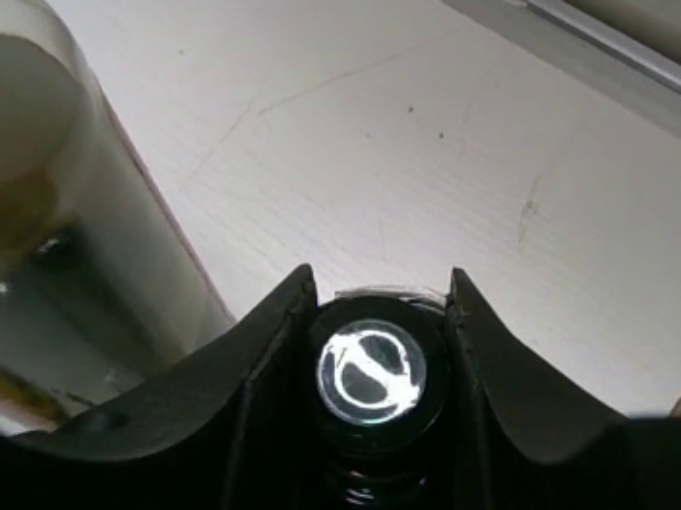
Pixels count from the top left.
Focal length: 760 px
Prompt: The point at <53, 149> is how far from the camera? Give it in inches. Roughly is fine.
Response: 5 in or so.

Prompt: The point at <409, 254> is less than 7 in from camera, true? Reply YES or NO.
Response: NO

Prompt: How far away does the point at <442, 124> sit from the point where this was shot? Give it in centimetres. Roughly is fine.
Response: I'd say 32 cm.

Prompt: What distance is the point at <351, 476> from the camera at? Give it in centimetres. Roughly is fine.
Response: Estimated at 12 cm.

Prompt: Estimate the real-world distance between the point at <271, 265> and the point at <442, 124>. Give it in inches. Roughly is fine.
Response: That's roughly 4 in.

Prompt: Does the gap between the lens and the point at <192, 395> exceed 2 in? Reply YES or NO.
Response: YES

